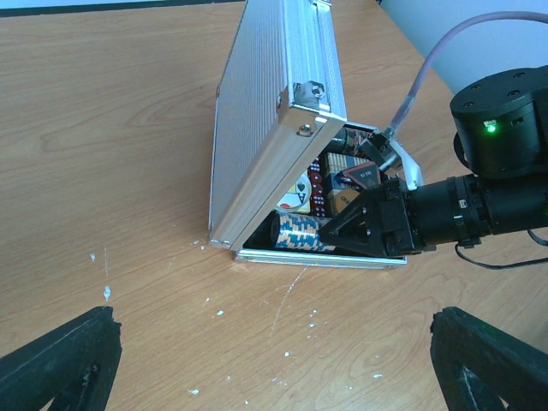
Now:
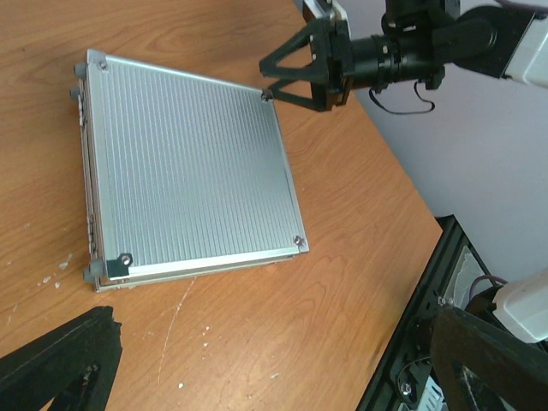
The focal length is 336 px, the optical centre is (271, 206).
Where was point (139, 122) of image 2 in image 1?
hidden
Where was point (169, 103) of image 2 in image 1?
hidden
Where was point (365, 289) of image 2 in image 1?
[489, 318]
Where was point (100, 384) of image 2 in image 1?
on the gripper
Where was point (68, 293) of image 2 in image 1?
[209, 255]
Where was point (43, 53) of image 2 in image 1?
[212, 89]
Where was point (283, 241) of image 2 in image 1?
hidden
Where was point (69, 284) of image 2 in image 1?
[211, 249]
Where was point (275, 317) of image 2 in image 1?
[381, 319]
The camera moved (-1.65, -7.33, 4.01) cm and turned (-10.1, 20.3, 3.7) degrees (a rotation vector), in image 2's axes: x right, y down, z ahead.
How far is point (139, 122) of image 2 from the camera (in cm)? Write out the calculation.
In image 1: hidden, so can't triangulate
Estimated depth: about 29.8 cm
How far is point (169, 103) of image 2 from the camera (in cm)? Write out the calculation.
In image 1: hidden, so can't triangulate
Estimated depth: about 32.2 cm
